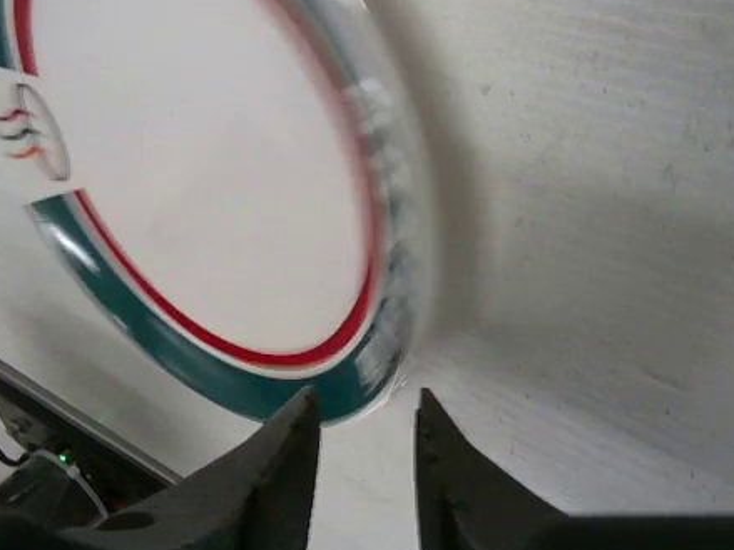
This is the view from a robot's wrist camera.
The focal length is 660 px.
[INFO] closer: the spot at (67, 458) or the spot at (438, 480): The spot at (438, 480)
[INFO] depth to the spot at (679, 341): 14.1 centimeters
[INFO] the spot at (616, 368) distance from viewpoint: 15.5 centimeters
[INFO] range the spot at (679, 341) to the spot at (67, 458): 40.5 centimeters
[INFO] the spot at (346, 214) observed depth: 17.4 centimeters
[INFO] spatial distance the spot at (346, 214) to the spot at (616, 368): 7.8 centimeters
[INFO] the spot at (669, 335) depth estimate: 14.1 centimeters
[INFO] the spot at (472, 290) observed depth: 16.8 centimeters
